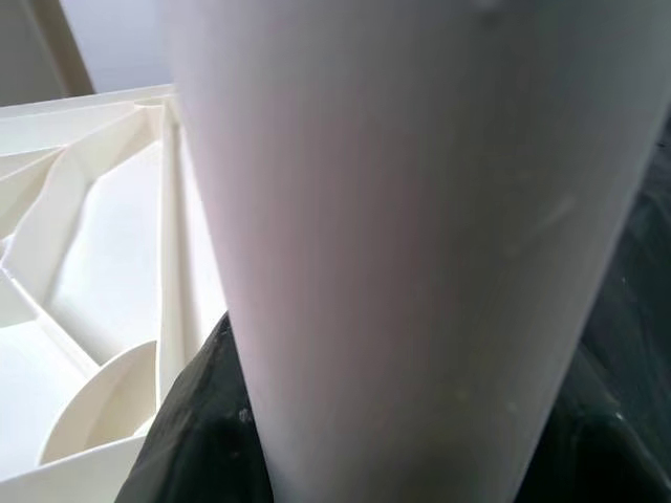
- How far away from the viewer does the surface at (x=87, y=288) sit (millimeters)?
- 218 millimeters.
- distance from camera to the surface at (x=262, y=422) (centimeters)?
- 6.1 centimeters.
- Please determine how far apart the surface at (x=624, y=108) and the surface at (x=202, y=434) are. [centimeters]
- 6.5 centimeters.
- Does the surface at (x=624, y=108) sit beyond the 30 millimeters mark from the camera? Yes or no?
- Yes.
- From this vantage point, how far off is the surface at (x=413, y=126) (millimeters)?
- 45 millimeters.
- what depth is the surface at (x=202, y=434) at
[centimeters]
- 5.6 centimeters.
